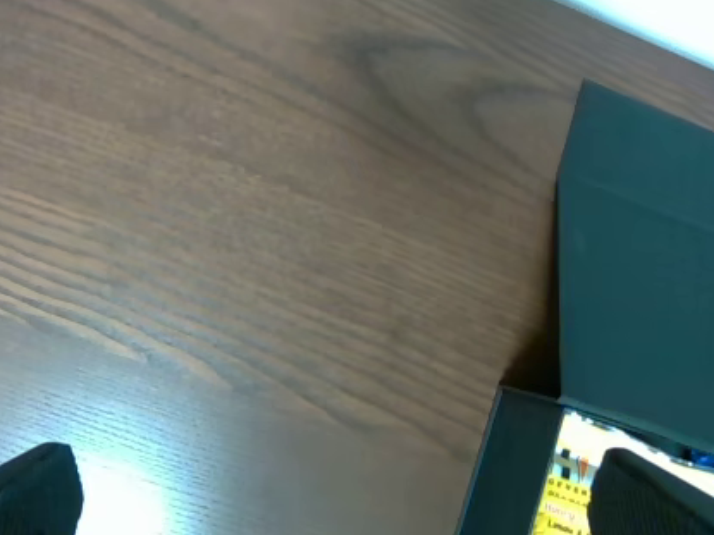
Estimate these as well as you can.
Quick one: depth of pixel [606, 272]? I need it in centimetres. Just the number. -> 39.4
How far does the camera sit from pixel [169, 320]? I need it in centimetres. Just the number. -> 36.7
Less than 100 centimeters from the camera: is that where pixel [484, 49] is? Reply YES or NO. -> YES
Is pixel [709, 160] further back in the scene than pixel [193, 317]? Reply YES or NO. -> YES
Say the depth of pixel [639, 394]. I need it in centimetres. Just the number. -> 35.1
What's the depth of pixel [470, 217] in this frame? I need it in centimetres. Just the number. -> 41.3
